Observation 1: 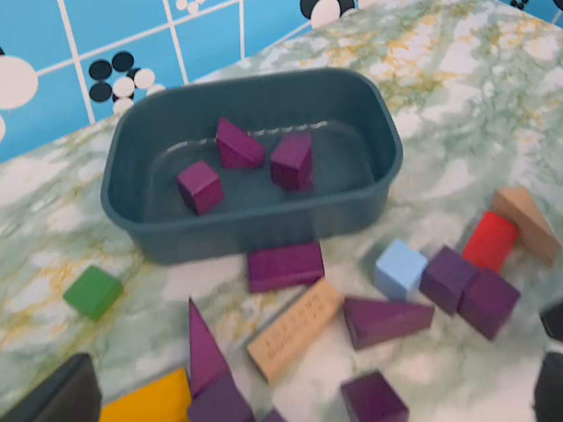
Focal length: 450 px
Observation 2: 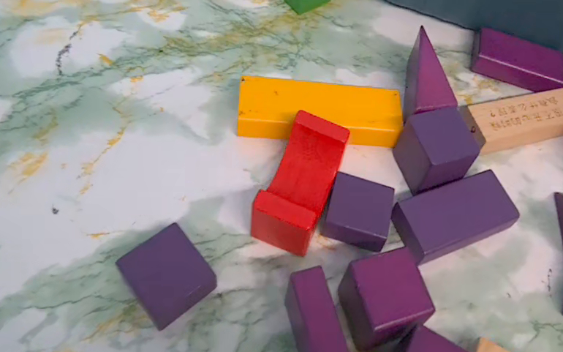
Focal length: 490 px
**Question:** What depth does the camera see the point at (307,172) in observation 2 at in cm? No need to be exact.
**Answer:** 25

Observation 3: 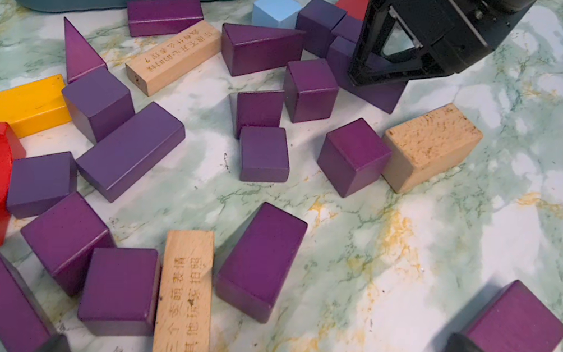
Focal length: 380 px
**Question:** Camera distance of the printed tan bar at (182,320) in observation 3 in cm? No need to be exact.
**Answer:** 18

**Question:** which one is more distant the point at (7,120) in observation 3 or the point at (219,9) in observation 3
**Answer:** point at (219,9) in observation 3

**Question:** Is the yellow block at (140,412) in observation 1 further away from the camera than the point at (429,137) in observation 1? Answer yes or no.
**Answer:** No

